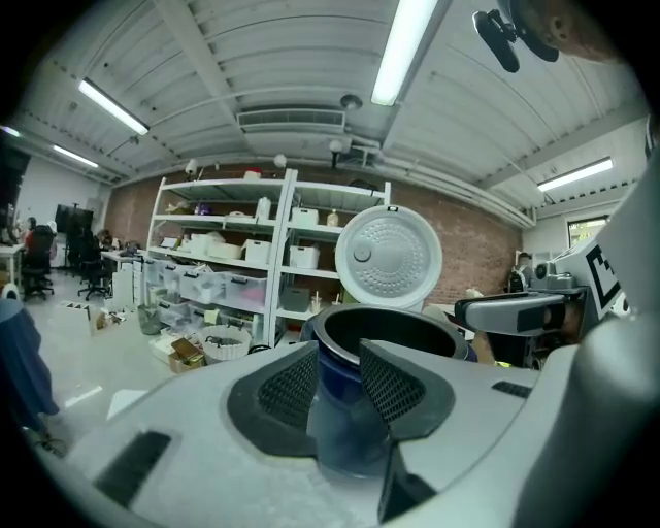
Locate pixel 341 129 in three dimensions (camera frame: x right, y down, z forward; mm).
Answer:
(56, -1504, 1420)

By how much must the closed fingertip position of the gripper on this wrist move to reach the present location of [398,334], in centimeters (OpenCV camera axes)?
(12.8, 10.2, 20.4)

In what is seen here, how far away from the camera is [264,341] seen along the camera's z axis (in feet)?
4.384

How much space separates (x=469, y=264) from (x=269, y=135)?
3.481 metres

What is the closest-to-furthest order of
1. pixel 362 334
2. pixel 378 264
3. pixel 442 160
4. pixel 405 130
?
pixel 362 334, pixel 378 264, pixel 405 130, pixel 442 160

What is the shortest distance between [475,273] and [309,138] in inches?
127.34

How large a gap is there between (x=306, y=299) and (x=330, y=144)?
5.477 feet

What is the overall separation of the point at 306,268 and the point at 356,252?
1178mm

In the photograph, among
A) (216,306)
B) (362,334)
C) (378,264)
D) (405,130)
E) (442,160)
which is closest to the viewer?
(362,334)

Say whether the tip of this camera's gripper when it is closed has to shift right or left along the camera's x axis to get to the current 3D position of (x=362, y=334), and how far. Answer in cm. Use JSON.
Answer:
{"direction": "right", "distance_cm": 4.8}

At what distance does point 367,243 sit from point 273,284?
1.217 meters

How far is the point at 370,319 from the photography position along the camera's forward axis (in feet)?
1.070

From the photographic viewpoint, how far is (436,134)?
1.413m

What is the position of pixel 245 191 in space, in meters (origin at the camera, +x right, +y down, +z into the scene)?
(-1.055, -0.849, 1.570)

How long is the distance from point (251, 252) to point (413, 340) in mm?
1523

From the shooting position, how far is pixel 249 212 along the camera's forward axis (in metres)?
1.943

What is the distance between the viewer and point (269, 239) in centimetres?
191.5

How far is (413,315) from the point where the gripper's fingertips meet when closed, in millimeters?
251

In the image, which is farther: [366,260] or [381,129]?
[381,129]

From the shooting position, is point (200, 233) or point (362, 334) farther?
point (200, 233)

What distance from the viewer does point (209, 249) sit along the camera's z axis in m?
1.305

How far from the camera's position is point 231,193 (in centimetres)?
163.5

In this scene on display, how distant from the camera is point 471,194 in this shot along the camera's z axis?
74.58 inches

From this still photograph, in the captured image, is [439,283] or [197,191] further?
[439,283]

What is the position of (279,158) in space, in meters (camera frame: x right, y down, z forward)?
(-0.600, -1.122, 1.412)

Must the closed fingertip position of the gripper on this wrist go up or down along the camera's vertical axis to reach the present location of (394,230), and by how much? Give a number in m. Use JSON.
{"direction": "up", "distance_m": 0.140}

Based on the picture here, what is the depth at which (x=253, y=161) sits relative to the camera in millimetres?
1930
